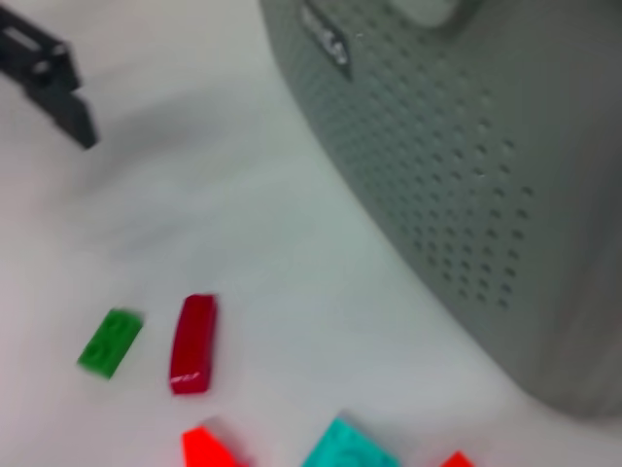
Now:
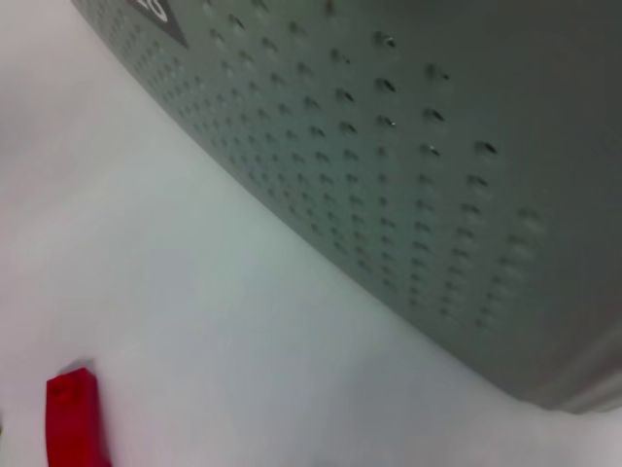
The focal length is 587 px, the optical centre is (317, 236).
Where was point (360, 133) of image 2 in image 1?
[443, 139]
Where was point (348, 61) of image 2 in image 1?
[443, 88]
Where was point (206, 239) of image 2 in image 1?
[320, 232]
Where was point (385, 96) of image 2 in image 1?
[459, 111]
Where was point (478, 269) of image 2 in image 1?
[501, 245]
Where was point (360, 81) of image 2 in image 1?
[447, 101]
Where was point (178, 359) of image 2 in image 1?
[278, 307]
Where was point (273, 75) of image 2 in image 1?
[399, 99]
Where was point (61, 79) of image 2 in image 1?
[247, 104]
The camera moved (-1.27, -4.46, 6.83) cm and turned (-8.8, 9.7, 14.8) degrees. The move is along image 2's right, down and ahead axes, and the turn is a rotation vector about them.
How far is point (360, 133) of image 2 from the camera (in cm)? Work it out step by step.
Match in image 1: (443, 139)
Lens distortion: small
Corrected for the turn = (443, 139) rotated by (8.8, -9.7, -14.8) degrees = (305, 29)
Shift in y = 29 - 133 = -104 px
Pixels from centre = 29 - 236 = -207 px
Depth = (focal length · move down - pixels from centre · move ahead) / shift = (587 · (-4.46) - (-207) · 6.83) / (-104) = (-2618.02 - (-1413.81)) / (-104) = -1204.21 / (-104) = 11.6 cm
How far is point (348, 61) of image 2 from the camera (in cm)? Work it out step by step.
Match in image 1: (443, 88)
Lens distortion: small
Corrected for the turn = (443, 88) rotated by (8.8, -9.7, -14.8) degrees = (292, -24)
Shift in y = -24 - 61 = -85 px
Pixels from centre = -24 - 236 = -260 px
Depth = (focal length · move down - pixels from centre · move ahead) / shift = (587 · (-4.46) - (-260) · 6.83) / (-85) = (-2618.02 - (-1775.8)) / (-85) = -842.22 / (-85) = 9.9 cm
